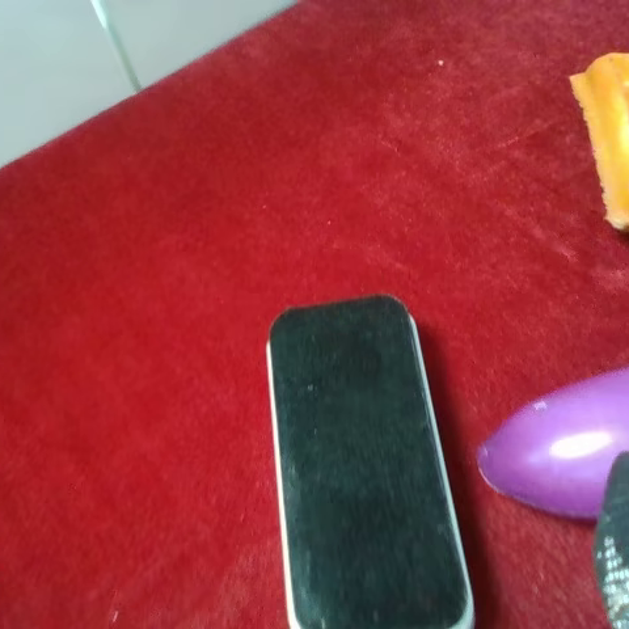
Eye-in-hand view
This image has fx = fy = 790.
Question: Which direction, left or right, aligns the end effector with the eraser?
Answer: right

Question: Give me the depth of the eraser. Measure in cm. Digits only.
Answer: 30.1

